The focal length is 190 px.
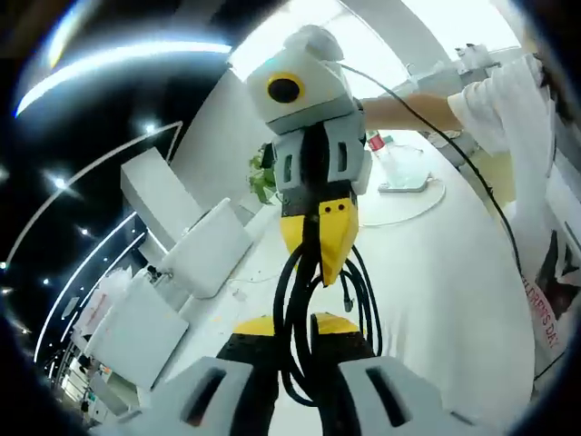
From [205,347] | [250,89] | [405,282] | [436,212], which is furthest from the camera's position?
[205,347]

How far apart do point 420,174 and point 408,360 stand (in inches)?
16.26

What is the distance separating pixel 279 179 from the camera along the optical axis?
158 mm

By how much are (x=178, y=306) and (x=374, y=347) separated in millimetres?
1003

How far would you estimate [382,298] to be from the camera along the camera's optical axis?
242 mm

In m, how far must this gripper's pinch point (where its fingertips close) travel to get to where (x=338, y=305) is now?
0.20

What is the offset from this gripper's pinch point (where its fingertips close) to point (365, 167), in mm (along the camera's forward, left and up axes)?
(1, -51, 88)

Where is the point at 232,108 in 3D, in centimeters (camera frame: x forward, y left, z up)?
(246.3, 98.7, 173.9)

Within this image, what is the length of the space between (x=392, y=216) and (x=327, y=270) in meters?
0.32

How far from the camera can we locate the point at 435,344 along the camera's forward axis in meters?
0.13

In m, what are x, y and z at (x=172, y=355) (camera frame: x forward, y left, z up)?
(0.457, 0.458, -0.492)

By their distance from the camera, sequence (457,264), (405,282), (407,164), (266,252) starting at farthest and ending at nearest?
1. (266,252)
2. (407,164)
3. (405,282)
4. (457,264)

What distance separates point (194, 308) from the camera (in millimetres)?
695

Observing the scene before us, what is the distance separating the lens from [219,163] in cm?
317.9

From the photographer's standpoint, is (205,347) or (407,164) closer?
(205,347)

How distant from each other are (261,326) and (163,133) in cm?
384.0

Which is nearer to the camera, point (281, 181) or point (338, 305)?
point (281, 181)

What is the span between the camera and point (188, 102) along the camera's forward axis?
7.641 feet

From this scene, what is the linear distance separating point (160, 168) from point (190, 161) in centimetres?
104.5

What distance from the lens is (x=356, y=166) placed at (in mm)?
124

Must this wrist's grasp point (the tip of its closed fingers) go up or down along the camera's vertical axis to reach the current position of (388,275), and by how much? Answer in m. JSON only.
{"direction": "down", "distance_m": 0.034}

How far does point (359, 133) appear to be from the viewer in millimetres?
129

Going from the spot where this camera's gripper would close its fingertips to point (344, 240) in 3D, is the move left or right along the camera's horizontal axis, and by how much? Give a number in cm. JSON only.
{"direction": "right", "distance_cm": 3.2}

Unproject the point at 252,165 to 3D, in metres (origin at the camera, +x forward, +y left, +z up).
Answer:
(0.929, 0.224, 0.283)

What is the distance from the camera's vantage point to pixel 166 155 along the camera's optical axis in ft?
11.02

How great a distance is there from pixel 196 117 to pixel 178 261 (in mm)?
3308
